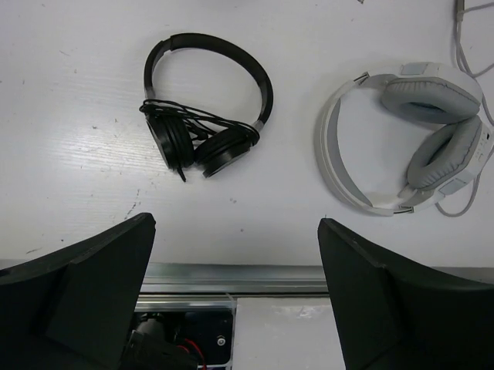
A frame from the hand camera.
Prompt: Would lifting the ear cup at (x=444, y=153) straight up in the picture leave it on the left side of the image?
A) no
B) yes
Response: A)

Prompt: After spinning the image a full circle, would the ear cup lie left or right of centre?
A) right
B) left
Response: A)

